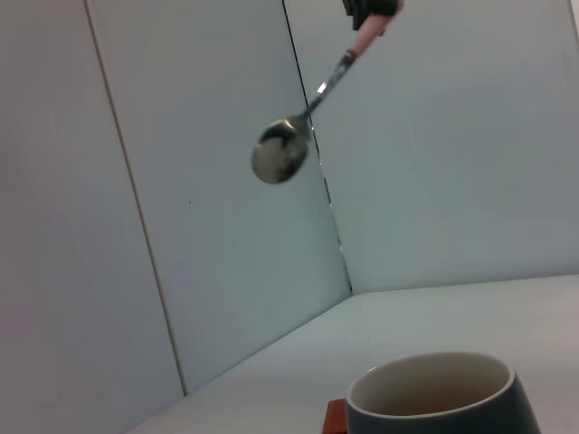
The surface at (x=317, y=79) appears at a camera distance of 0.91 metres.
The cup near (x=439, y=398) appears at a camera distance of 0.27 metres.
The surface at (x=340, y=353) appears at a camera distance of 0.63 metres.
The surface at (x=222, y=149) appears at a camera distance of 0.74 metres.
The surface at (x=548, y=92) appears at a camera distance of 0.70 metres.
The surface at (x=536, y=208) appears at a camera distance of 0.74 metres.
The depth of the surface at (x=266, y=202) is 0.79 metres.
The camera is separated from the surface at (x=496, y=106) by 0.74 metres.
